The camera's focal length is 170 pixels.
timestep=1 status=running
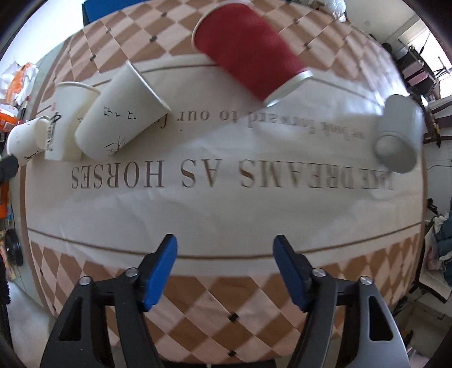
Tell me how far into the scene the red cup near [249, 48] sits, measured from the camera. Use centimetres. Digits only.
11.7
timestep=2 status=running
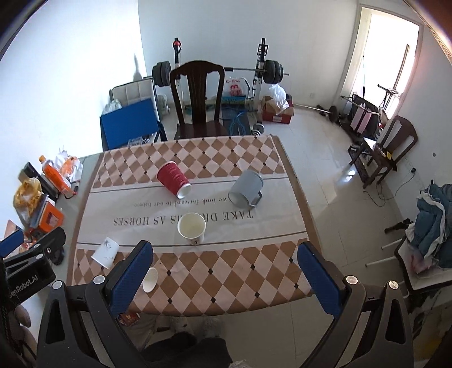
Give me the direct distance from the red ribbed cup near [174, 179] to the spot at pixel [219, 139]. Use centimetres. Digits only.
32.9
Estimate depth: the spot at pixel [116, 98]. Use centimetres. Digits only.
114.5
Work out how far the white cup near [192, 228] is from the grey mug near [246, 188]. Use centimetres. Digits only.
20.1
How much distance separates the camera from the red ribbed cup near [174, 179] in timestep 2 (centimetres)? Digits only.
55.7
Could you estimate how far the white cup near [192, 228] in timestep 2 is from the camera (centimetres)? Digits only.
47.1
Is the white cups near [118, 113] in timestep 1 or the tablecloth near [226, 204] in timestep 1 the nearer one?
white cups
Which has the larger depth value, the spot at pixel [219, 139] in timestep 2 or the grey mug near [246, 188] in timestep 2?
spot at pixel [219, 139] in timestep 2
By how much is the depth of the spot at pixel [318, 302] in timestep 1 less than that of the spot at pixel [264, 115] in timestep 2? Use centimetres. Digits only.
206.4
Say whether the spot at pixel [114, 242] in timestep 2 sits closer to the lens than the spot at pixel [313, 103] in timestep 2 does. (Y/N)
Y
